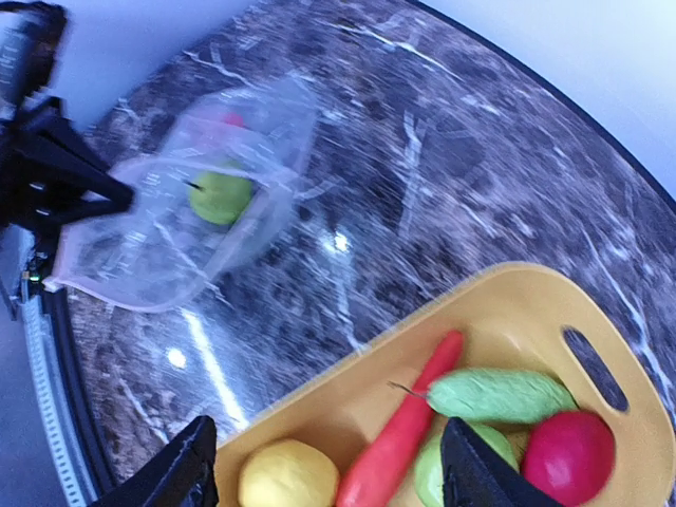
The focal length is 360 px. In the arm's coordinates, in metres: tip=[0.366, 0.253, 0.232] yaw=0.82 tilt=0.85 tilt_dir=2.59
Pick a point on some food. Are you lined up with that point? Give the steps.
Food: pixel (287, 474)
Going straight down, the gripper lands at: (387, 406)
Gap right in the picture ≈ -0.068 m
Gap up in the picture ≈ -0.050 m
Picture right, in the arm's axes = (cos(yaw), sin(yaw)) = (cos(0.82), sin(0.82)) = (0.682, 0.731)
Picture up, in the arm's axes = (-sin(yaw), cos(yaw)) = (-0.731, 0.682)
Move = gap right × picture right + gap up × picture up = -0.068 × (0.682, 0.731) + (-0.050) × (-0.731, 0.682) = (-0.010, -0.084) m
Goal = tip + move = (0.366, 0.253) + (-0.010, -0.084) = (0.356, 0.169) m
Distance to move = √((-0.010)² + (-0.084)²) = 0.085 m
Lined up (within 0.02 m)? 0.085 ≥ 0.02, so no
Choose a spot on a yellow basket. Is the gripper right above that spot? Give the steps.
Yellow basket: pixel (512, 312)
Going straight down, the gripper lands at: (387, 406)
Gap right in the picture ≈ 0.109 m
Gap up in the picture ≈ 0.068 m
Picture right, in the arm's axes = (cos(yaw), sin(yaw)) = (cos(0.82), sin(0.82)) = (0.682, 0.731)
Picture up, in the arm's axes = (-sin(yaw), cos(yaw)) = (-0.731, 0.682)
Move = gap right × picture right + gap up × picture up = 0.109 × (0.682, 0.731) + 0.068 × (-0.731, 0.682) = (0.025, 0.126) m
Goal = tip + move = (0.366, 0.253) + (0.025, 0.126) = (0.391, 0.379) m
Distance to move = √(0.025² + 0.126²) = 0.128 m
Lined up (within 0.02 m)? 0.128 ≥ 0.02, so no
